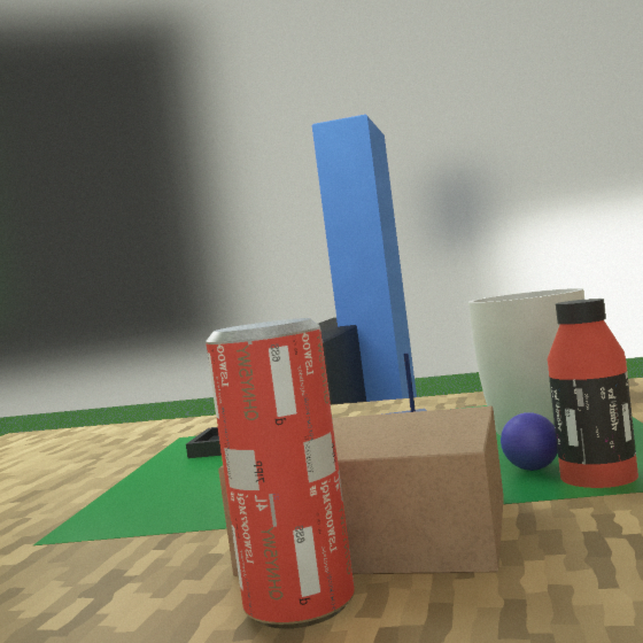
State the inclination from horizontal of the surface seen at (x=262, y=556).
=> 90°
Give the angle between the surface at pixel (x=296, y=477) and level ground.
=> 90°
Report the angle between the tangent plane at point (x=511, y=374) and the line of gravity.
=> 4°
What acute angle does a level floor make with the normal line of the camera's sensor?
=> 3°
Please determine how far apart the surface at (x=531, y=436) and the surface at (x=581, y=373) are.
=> 6.4 cm
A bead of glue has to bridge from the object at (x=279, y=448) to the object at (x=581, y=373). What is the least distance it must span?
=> 18.4 cm
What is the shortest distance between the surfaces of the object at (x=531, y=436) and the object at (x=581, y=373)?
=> 0.4 cm
